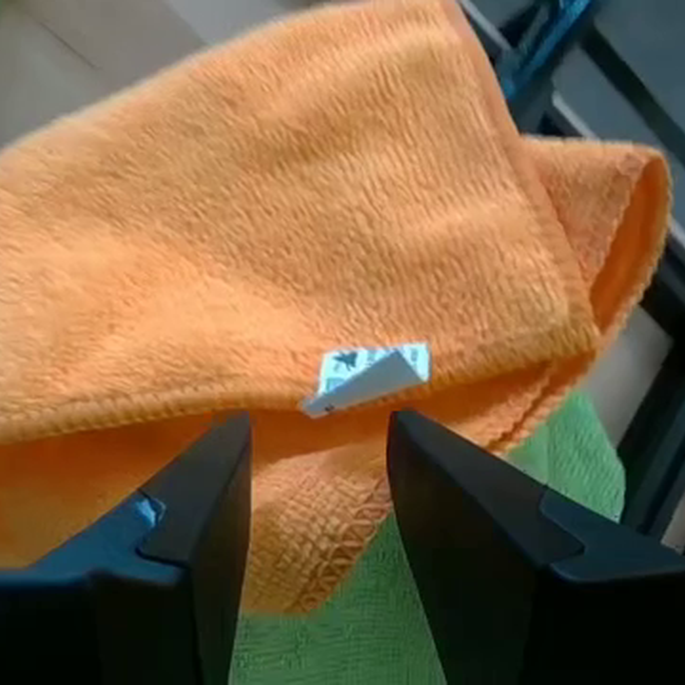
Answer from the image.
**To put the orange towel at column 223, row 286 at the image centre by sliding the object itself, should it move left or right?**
Right

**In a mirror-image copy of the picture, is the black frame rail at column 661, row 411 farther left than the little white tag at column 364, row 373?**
Yes

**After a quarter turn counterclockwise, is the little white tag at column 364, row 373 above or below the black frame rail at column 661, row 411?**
Below

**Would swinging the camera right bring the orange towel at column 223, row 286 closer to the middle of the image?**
No

